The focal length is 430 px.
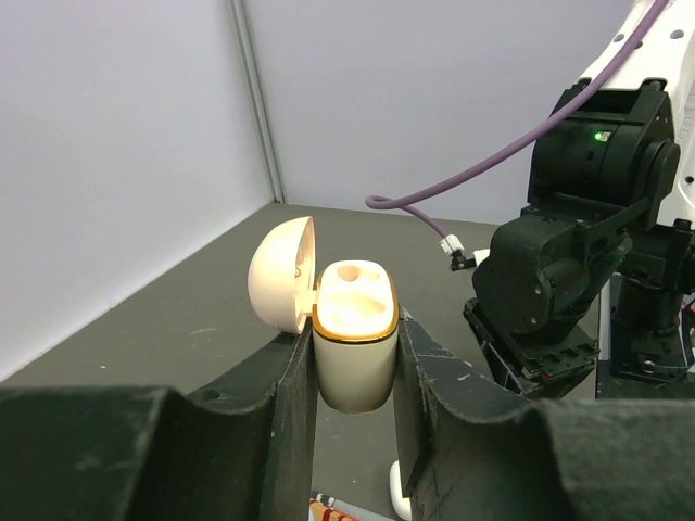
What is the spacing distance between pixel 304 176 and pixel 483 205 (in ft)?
1.412

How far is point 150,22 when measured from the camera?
0.729 metres

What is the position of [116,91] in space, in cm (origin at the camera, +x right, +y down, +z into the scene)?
(-39.0, -28.0, 69.3)

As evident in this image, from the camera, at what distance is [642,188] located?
0.877 feet

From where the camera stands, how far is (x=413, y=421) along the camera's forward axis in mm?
79

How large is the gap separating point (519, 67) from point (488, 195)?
0.236 m

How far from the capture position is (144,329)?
640 millimetres

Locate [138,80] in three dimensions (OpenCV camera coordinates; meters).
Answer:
(-0.370, -0.311, 0.723)

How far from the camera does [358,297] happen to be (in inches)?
4.80

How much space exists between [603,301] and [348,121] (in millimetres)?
598

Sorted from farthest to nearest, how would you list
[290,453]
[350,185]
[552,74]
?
1. [350,185]
2. [552,74]
3. [290,453]

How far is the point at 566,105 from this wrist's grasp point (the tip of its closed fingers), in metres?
0.242

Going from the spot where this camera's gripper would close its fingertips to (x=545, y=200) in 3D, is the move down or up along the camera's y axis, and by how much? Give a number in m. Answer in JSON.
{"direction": "up", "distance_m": 0.065}

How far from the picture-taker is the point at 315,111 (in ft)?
3.041

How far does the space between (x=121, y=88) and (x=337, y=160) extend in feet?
1.452

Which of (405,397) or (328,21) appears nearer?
(405,397)

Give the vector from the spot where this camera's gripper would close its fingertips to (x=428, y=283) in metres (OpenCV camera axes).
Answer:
(0.116, 0.016, 0.508)

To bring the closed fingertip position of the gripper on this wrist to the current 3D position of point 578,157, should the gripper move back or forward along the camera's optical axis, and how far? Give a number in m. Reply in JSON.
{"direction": "forward", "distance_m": 0.137}

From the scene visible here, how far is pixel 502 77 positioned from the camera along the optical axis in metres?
0.725

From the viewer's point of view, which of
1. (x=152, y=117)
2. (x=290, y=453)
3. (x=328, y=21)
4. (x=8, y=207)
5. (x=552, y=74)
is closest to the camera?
(x=290, y=453)

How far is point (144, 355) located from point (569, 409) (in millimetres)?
642

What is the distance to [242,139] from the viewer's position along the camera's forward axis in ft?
3.178

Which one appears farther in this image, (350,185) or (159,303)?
(350,185)

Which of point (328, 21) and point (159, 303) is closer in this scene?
point (159, 303)

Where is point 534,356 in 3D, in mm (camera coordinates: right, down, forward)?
(152, 80, 353)

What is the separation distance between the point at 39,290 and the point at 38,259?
1.83 inches

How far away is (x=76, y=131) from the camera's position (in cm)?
64.6
